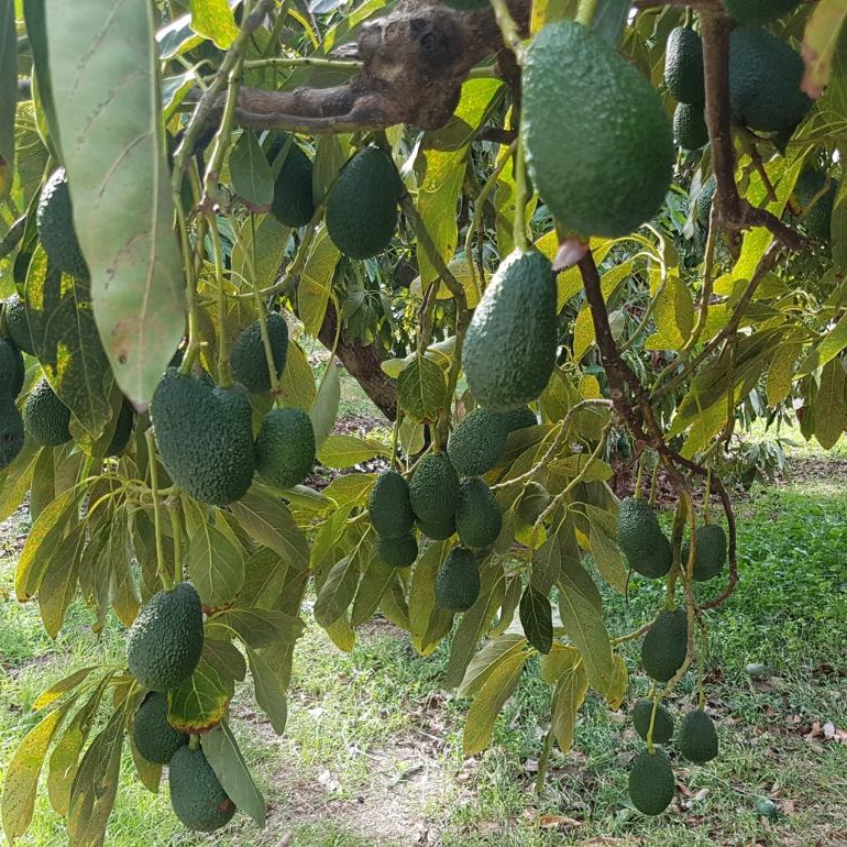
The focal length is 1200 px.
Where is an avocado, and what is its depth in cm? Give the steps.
Location: (594, 117)
Endpoints: (557, 21), (625, 232)
Size in the image = √((625 - 557)² + (232 - 21)²) = 222 px
Physical size ≈ 10.7 cm
Distance = focal length · physical size / size in the image = 1200 · 10.7 / 222 = 57.8 cm
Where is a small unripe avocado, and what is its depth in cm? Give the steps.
Location: (514, 333)
Endpoints: (496, 409), (531, 250)
Size in the image = √((531 - 496)² + (409 - 250)²) = 163 px
Physical size ≈ 9.0 cm
Distance = focal length · physical size / size in the image = 1200 · 9.0 / 163 = 66.3 cm
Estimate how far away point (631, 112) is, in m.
0.577
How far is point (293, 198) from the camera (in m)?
1.134
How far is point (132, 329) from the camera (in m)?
0.532
